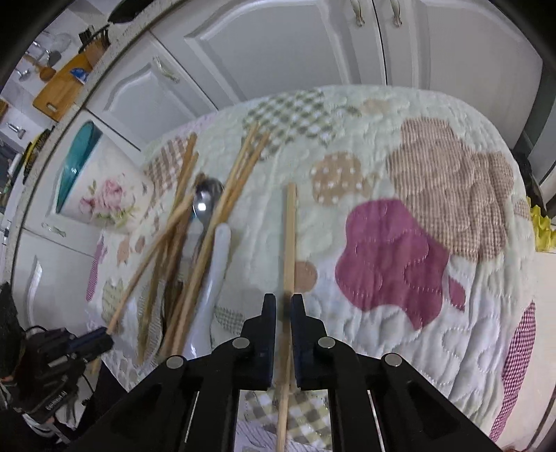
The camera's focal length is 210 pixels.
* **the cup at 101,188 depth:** 169 millimetres
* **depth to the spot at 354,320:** 117 millimetres
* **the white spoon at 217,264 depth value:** 158 millimetres
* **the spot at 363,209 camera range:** 136 millimetres
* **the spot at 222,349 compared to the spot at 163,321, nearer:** the spot at 222,349
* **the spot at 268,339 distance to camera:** 85 millimetres
